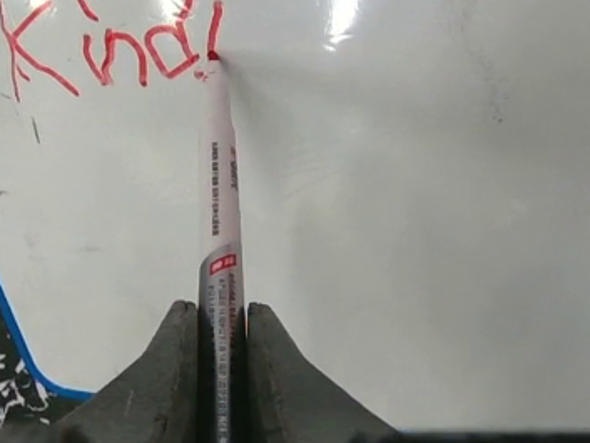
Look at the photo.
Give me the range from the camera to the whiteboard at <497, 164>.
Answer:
Close to 20.9 cm.
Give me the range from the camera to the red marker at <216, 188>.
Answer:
Close to 16.3 cm.
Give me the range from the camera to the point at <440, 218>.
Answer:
Close to 22.2 cm.
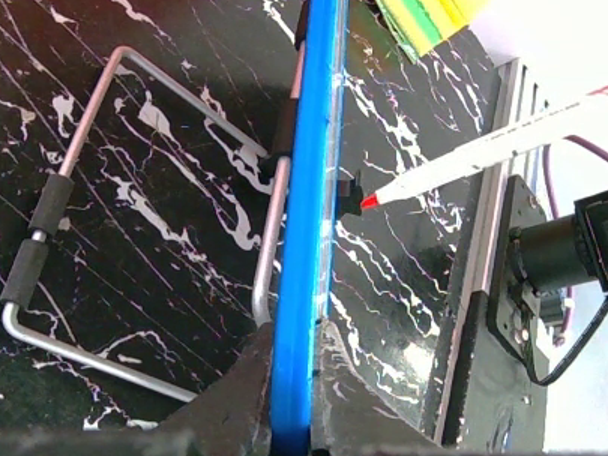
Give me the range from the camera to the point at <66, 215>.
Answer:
Close to 25.0 cm.
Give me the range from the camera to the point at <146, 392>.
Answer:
Close to 25.1 cm.
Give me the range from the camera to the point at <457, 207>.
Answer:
Close to 51.2 cm.
